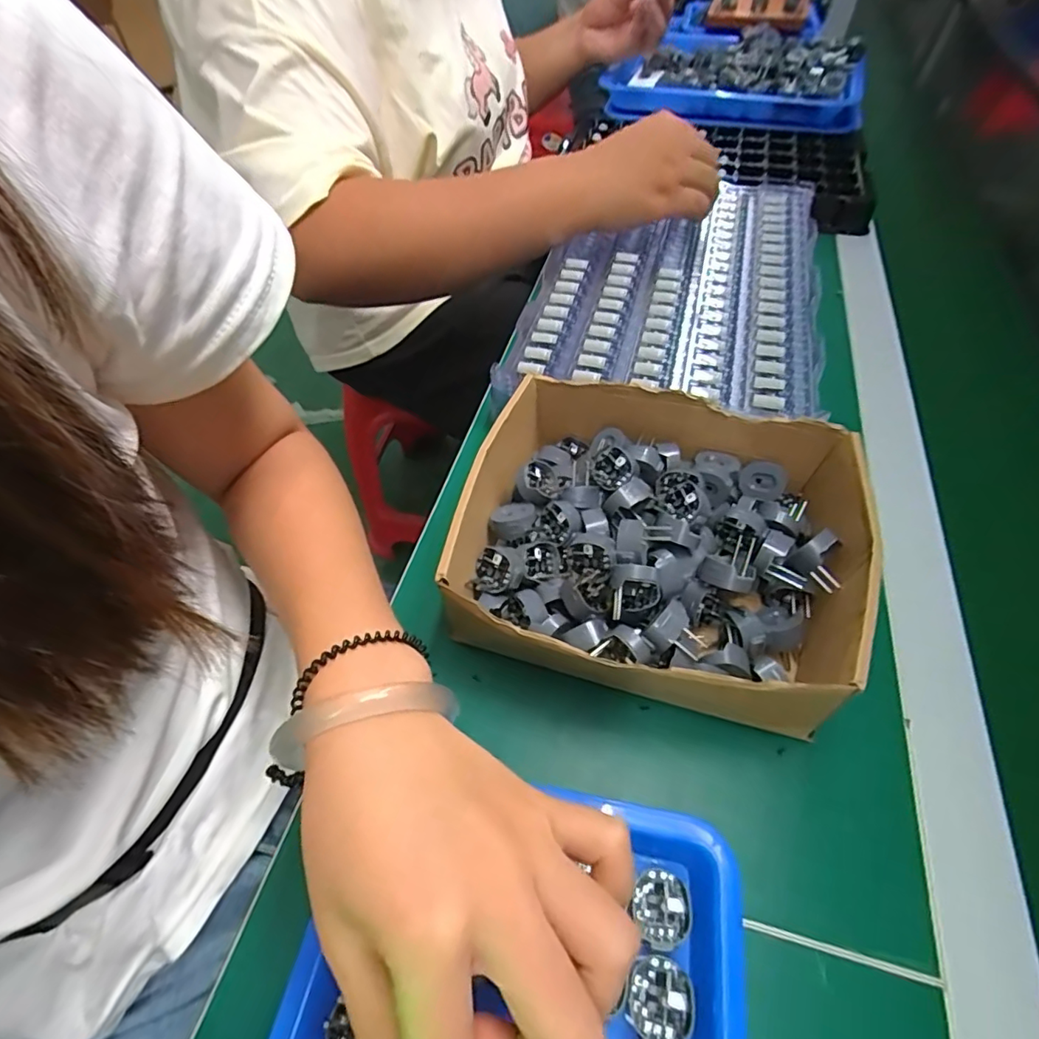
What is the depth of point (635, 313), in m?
0.481
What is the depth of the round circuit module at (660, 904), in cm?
23.6
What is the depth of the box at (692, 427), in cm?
31.7
